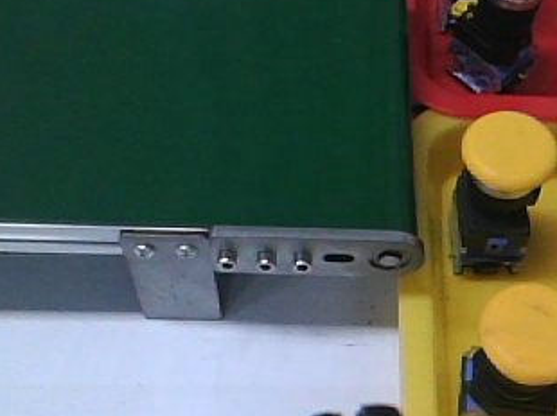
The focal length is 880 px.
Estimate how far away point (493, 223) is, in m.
0.367
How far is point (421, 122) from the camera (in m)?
0.407
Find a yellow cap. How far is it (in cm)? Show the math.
Position in the image: (532, 330)
Edges: (534, 284), (534, 384)
Size in pixels = 384 - 284 = 100 px
Physical size ≈ 3.6 cm
Depth = focal length × physical size / size in pixels = 880 × 3.6 / 100 = 31.7 cm
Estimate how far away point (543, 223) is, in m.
0.414
